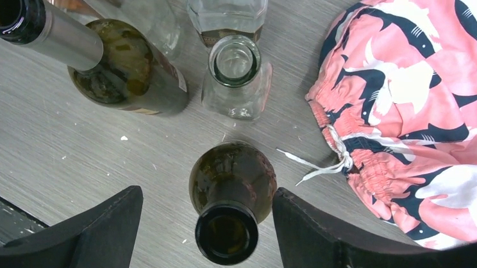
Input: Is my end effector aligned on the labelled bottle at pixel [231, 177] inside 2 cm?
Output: no
